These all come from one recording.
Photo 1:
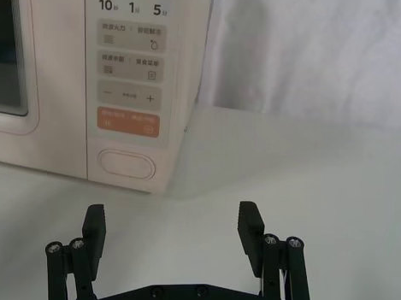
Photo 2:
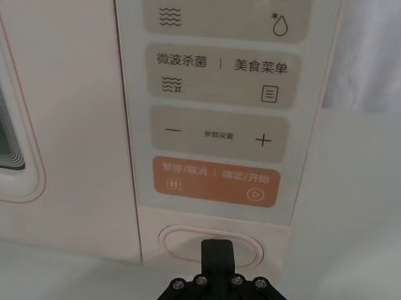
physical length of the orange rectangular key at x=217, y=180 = 5.8 cm
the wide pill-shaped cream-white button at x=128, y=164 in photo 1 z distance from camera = 32.5 cm
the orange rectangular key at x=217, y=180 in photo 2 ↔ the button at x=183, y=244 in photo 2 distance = 5.2 cm
